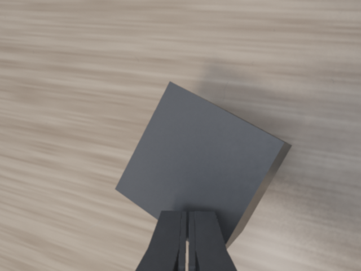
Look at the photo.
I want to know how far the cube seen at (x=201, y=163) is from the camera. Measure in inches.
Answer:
5.7 inches.
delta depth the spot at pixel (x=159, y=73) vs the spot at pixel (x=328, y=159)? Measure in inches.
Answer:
1.7 inches.
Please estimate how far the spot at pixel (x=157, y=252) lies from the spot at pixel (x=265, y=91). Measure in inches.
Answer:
4.9 inches.
